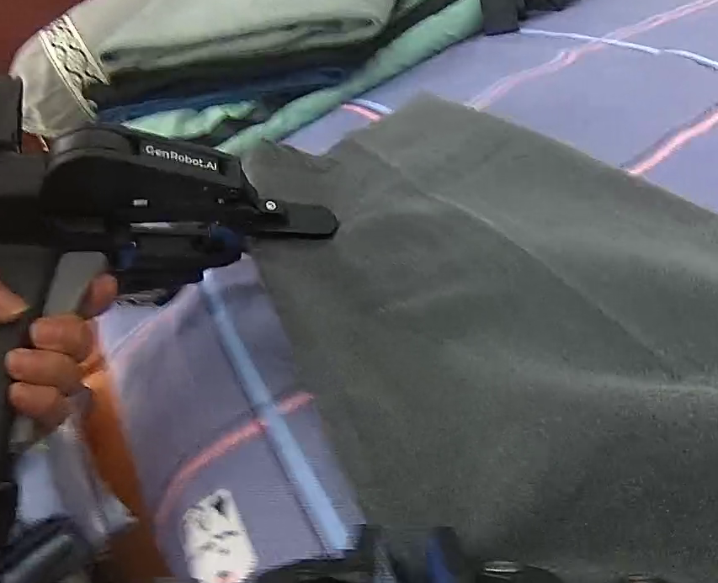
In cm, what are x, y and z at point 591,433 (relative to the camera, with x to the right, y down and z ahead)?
(5.7, 3.4, 14.5)

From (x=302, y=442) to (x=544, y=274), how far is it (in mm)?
99

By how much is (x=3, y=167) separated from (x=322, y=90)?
322mm

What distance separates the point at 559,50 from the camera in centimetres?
44.0

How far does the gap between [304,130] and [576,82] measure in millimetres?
218

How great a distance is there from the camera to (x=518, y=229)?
228 mm

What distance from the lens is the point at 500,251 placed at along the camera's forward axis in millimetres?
221

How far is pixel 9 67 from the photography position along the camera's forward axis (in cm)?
71.6

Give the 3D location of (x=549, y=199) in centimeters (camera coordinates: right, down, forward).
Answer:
(7.3, -3.7, 23.8)

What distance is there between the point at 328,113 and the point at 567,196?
31.8 cm

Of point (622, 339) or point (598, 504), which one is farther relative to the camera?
point (622, 339)

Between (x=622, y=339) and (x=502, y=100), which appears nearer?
(x=622, y=339)

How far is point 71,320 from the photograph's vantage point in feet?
0.779

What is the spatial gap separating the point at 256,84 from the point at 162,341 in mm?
273

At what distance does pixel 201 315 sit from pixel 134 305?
82 mm

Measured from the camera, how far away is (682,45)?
14.89 inches

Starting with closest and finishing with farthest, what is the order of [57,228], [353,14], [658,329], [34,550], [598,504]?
[598,504], [658,329], [57,228], [34,550], [353,14]

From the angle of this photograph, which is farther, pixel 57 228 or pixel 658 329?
pixel 57 228

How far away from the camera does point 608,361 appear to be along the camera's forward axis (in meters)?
0.166

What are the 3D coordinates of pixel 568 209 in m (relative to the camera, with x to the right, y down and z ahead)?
(0.078, -0.032, 0.228)

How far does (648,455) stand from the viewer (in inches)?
5.30

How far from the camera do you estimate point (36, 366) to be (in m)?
0.225

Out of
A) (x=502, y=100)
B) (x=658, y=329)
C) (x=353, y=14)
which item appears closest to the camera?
(x=658, y=329)
